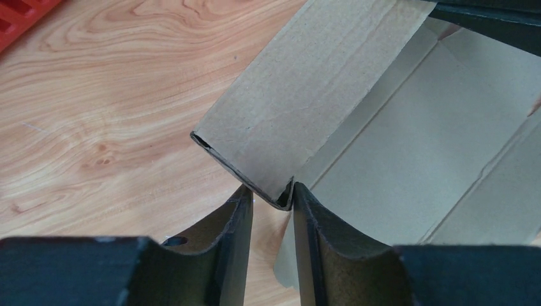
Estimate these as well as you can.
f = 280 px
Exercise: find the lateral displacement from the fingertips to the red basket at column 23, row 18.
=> Best guess: 177 millimetres left.
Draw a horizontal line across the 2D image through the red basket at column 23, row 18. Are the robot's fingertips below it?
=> Yes.
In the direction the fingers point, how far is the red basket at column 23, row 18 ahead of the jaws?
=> About 116 millimetres along the axis.
